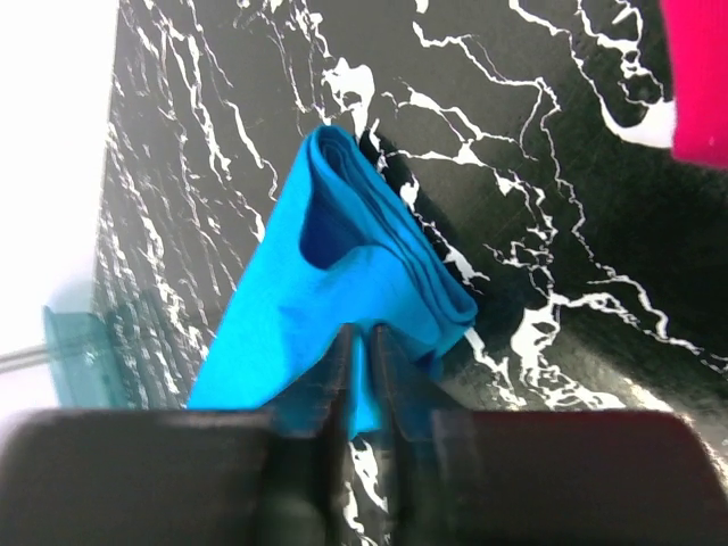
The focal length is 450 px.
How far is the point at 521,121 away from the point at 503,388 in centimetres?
9.9

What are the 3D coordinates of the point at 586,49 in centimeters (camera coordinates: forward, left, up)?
(13.2, -6.5, 6.8)

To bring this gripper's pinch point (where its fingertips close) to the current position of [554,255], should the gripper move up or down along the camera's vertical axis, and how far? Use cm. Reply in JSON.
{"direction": "up", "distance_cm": 2.7}

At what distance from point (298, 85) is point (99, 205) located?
553 mm

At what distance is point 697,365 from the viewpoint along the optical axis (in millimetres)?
124

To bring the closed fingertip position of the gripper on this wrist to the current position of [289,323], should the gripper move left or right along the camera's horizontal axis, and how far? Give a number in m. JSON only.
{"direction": "left", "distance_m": 0.043}

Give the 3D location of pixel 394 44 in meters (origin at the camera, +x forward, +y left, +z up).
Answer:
(0.187, -0.011, 0.098)

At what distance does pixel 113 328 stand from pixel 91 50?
17.21 inches

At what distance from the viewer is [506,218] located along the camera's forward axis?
6.35 inches

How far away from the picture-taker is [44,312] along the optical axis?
2.592 ft

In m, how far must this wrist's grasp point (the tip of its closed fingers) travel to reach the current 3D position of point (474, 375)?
0.061

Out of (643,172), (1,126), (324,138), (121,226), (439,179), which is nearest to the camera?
(643,172)

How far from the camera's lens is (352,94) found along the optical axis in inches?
8.33

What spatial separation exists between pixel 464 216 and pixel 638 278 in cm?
6.5

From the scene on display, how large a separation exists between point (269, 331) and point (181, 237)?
192mm

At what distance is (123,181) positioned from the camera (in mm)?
540

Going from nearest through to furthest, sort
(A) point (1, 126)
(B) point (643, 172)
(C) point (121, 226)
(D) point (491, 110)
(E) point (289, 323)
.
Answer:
1. (B) point (643, 172)
2. (D) point (491, 110)
3. (E) point (289, 323)
4. (A) point (1, 126)
5. (C) point (121, 226)

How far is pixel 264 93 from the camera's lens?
0.883ft

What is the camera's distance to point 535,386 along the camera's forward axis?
164mm

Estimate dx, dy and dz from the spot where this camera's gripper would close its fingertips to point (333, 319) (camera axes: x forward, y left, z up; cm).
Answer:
(7.0, 1.5, -0.1)

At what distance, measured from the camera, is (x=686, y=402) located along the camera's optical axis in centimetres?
12.7

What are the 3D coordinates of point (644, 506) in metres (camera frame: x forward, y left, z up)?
(0.030, -0.019, -0.016)

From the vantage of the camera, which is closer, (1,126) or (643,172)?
(643,172)

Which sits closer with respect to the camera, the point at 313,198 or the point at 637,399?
the point at 637,399

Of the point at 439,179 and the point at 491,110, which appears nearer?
the point at 491,110

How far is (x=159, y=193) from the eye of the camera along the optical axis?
44.5 cm

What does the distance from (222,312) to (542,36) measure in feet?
1.019
